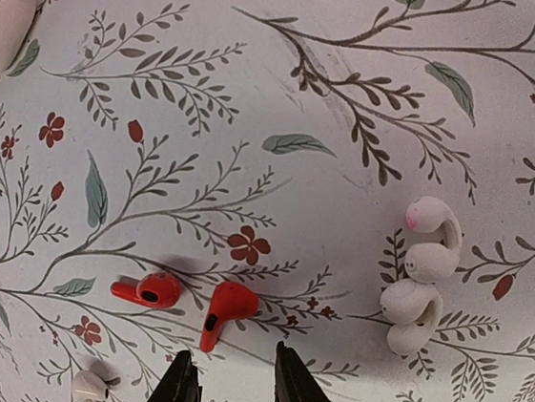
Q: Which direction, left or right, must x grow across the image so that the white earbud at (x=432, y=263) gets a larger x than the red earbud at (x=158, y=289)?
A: right
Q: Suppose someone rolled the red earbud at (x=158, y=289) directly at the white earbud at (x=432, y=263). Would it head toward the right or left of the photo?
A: right
